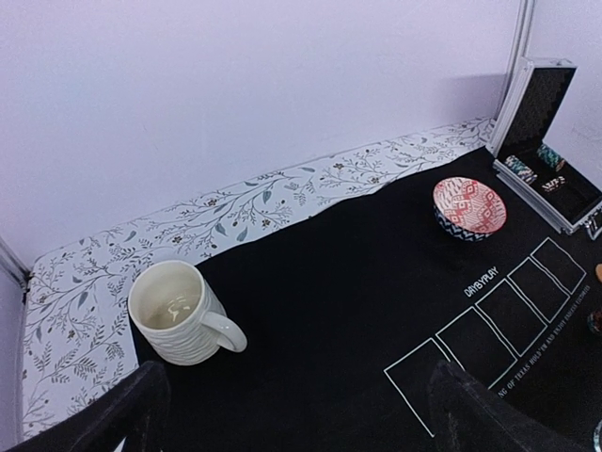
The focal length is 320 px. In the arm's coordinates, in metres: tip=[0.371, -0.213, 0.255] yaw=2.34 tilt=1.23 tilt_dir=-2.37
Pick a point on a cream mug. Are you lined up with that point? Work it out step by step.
Cream mug: at (176, 311)
Going straight down, the gripper lands at: (308, 447)
Error right in the image ≈ -0.159 m
Error up in the image ≈ 0.152 m
Image right, in the arm's axes = (cos(yaw), sin(yaw)) = (cos(2.34), sin(2.34)) = (-0.696, 0.718)
Image up, in the arm's axes = (-sin(yaw), cos(yaw)) = (-0.718, -0.696)
Move = error right * image right + error up * image up = -0.159 * (-0.696, 0.718) + 0.152 * (-0.718, -0.696) = (0.002, -0.220) m
Target = tip + move = (0.371, -0.213) + (0.002, -0.220) = (0.373, -0.433) m
Length of the move = sqrt(0.002^2 + (-0.220)^2) = 0.220 m
Lined up (within 0.02 m)? 0.220 >= 0.02, so no
